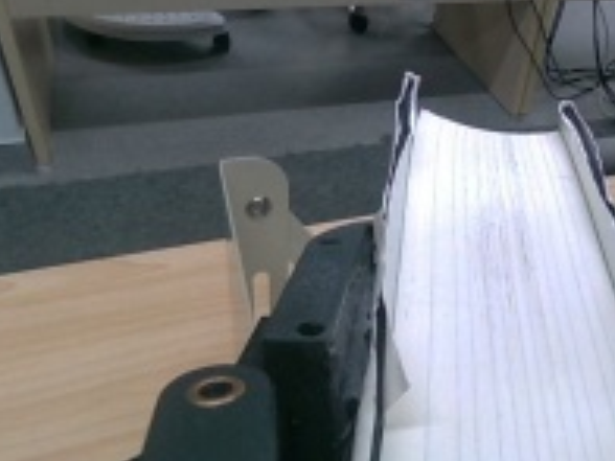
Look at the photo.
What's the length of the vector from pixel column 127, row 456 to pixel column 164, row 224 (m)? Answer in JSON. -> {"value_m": 1.08}
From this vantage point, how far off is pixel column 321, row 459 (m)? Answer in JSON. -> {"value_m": 0.08}
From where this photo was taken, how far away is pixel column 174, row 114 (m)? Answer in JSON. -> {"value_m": 1.71}
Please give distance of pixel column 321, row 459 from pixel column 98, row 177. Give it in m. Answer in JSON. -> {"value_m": 1.51}
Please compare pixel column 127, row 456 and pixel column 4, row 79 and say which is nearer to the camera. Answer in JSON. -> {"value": "pixel column 127, row 456"}
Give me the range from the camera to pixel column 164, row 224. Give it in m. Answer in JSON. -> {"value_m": 1.40}
